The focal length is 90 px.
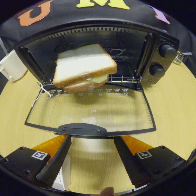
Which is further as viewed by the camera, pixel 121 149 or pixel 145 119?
pixel 145 119

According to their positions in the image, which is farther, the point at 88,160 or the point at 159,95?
the point at 159,95

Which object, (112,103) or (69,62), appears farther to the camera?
(112,103)

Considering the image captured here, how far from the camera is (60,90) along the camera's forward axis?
9.14 inches

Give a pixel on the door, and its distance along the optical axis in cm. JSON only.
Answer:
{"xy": [90, 114], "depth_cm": 18.7}

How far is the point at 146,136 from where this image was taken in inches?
6.05

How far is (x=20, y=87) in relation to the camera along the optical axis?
251 millimetres

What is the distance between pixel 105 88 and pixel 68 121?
13.6 cm

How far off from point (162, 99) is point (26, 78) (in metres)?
0.54

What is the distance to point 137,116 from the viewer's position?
18.3cm

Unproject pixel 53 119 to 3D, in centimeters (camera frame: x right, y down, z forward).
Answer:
(-10.0, 5.6, 17.5)

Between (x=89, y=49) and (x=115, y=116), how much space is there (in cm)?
17.1

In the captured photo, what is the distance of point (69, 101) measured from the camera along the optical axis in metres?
0.21

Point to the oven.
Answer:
[133,54]

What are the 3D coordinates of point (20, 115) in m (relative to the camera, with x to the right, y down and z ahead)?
(-0.232, 0.060, 0.177)

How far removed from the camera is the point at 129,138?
11.5cm

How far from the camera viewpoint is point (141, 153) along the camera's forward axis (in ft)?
0.22

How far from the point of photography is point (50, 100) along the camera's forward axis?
0.686 ft

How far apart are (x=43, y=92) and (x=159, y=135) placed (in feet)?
1.12
